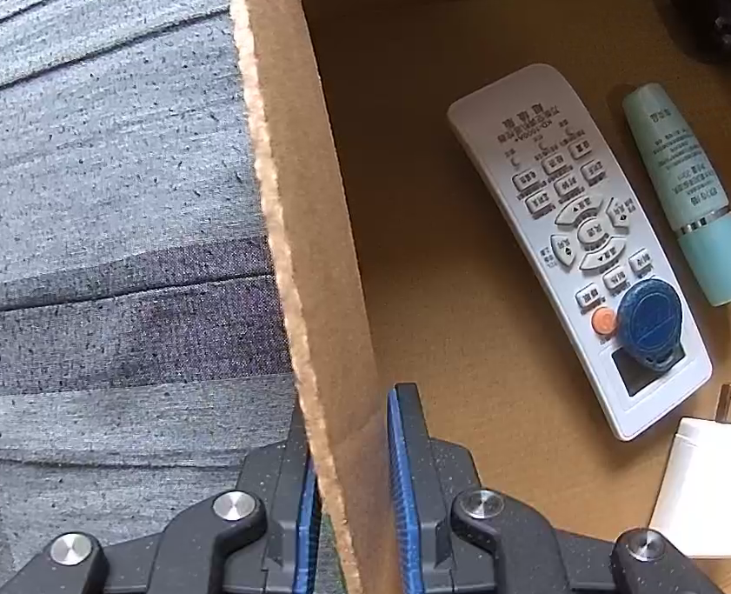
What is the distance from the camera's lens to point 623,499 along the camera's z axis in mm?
181

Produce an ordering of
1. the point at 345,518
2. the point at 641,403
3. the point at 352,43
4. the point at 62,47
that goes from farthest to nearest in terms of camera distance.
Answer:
the point at 62,47 > the point at 352,43 > the point at 641,403 > the point at 345,518

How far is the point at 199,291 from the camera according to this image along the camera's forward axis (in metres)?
0.202

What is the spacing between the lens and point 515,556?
70 mm

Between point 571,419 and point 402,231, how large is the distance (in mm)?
94

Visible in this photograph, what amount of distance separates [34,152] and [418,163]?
0.592ft

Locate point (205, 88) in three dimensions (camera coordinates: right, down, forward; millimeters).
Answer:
(-68, -89, 210)

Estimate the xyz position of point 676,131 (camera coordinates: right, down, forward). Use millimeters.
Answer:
(117, -60, 169)

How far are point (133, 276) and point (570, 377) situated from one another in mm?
175

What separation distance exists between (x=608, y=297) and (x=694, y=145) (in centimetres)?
6.9

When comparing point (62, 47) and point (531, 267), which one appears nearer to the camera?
point (531, 267)

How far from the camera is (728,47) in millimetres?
173

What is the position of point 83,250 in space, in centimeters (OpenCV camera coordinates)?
(-12.1, -1.9, 20.8)

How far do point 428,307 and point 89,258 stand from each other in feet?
0.469

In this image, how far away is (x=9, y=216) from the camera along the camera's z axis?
21.2 centimetres

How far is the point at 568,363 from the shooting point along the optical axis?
7.32 inches

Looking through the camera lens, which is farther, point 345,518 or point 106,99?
point 106,99

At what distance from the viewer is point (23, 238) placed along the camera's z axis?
0.211 m

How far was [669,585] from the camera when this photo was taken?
0.060 m

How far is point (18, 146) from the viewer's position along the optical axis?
215 millimetres

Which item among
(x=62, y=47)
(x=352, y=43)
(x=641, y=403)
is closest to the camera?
(x=641, y=403)
